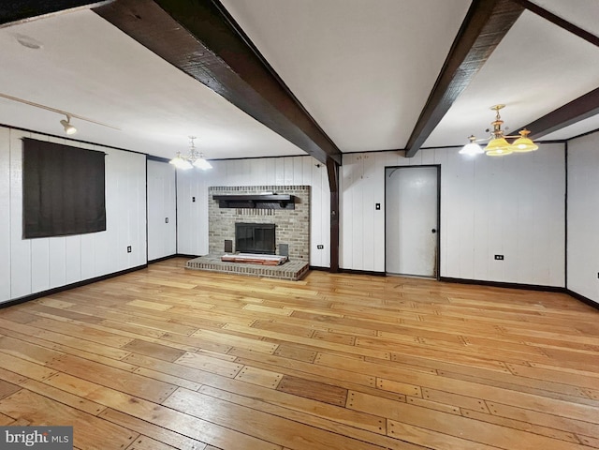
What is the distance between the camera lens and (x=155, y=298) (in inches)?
153

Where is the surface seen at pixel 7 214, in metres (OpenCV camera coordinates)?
(-3.90, -0.14, 3.54)

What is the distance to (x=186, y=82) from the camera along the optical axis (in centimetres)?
209

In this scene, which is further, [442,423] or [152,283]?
[152,283]

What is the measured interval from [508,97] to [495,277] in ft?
10.5

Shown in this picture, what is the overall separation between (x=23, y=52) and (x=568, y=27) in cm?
318

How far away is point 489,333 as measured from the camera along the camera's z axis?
9.29 ft

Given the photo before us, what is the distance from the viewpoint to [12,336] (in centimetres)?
275

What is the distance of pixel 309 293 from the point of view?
160 inches

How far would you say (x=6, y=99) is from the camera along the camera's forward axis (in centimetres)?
255

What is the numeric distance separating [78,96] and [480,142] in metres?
5.14

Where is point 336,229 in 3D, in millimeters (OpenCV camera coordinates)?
(727, 83, 5223)

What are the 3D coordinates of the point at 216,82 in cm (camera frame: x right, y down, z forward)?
(-48, -81, 152)

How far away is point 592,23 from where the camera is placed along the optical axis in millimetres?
1300

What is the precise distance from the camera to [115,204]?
16.3 feet

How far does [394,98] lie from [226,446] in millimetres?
2867

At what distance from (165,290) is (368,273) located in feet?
11.8

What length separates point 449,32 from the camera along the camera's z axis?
4.78 ft

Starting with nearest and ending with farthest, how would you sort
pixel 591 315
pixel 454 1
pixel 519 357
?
pixel 454 1 < pixel 519 357 < pixel 591 315

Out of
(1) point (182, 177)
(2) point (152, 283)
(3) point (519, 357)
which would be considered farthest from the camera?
(1) point (182, 177)

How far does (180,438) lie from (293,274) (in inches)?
129

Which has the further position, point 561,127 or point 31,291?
point 31,291

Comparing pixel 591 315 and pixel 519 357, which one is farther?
pixel 591 315
